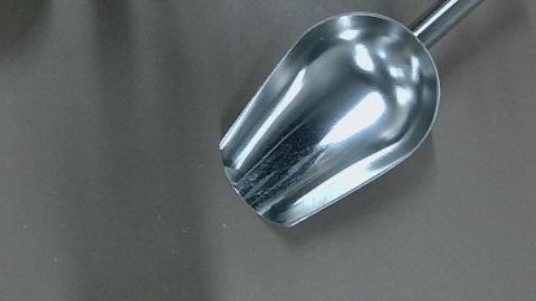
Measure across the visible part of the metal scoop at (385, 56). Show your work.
True size ~ 7.8 cm
Opposite edges: (343, 14), (436, 107)
Size in the image = sqrt((436 - 343)**2 + (107 - 14)**2) = 132 px
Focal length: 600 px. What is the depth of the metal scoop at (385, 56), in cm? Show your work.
Distance from the camera = focal length * true size / size in the image = 600 * 7.8 / 132 = 35.5 cm
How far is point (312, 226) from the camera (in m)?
0.392
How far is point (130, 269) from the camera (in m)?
0.395
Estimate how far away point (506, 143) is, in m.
0.391
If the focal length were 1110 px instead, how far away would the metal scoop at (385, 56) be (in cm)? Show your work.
Distance from the camera = focal length * true size / size in the image = 1110 * 7.8 / 132 = 65.6 cm
